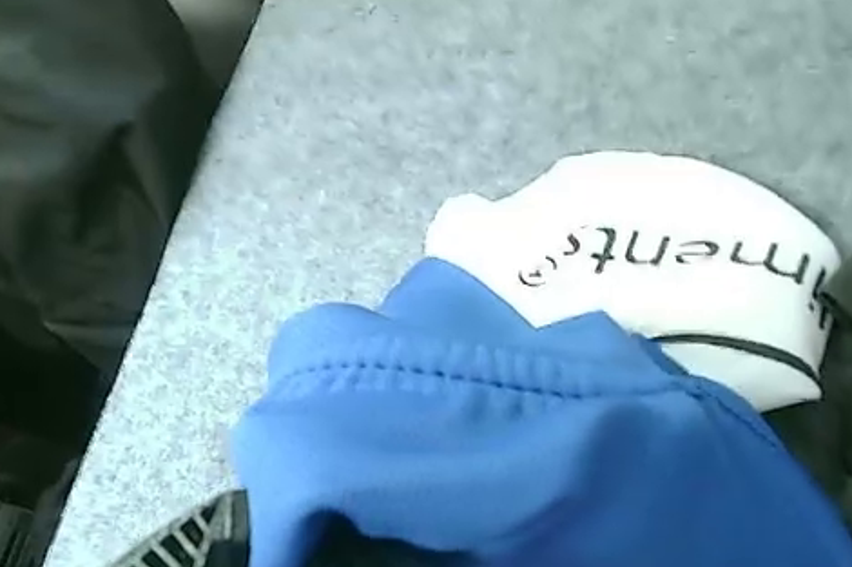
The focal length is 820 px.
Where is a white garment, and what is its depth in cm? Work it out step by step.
Location: (695, 254)
Endpoints: (504, 199), (829, 323)
Size in pixels = √((829 − 504)² + (323 − 199)²) = 348 px
Real size ≈ 10.8 cm
Distance = focal length × real size ÷ size in pixels = 820 × 10.8 ÷ 348 = 25.4 cm
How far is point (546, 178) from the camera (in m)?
0.287
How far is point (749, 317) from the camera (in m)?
0.216
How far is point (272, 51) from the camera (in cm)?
46.1
